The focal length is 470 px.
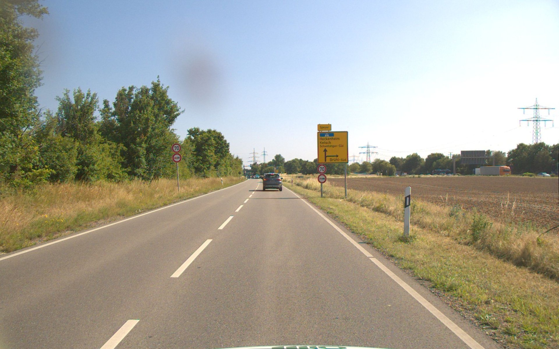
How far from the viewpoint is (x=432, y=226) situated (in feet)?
44.7

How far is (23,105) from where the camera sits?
1348 centimetres

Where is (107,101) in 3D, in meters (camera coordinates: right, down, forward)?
(-13.19, -5.02, 35.09)

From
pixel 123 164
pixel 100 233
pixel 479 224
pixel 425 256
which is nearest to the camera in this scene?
pixel 425 256

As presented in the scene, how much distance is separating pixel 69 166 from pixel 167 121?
1570 cm

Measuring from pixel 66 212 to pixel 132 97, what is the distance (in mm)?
23512

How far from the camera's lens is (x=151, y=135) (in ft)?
106

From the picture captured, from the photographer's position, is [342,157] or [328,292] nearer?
[328,292]

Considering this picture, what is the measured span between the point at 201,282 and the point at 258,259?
76.3 inches

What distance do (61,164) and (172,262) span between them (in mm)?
14168

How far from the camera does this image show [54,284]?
6493 mm

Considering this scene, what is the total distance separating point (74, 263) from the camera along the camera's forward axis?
8000mm

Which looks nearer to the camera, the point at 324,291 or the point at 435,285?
the point at 324,291

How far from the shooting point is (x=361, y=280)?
660 centimetres

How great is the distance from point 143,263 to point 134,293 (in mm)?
2011

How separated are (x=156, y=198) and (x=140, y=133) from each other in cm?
813

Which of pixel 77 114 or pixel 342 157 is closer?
pixel 77 114

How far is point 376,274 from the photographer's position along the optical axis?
23.4ft

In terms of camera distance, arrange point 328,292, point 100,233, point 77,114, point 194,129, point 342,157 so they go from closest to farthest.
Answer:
point 328,292 → point 100,233 → point 77,114 → point 342,157 → point 194,129

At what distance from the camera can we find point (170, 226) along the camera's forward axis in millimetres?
13319

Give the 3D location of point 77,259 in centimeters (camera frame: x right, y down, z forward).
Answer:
(-365, 148, 829)

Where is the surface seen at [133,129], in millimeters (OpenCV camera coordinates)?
(-10056, -2690, 31478)

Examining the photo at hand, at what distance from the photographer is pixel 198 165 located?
61.9 m
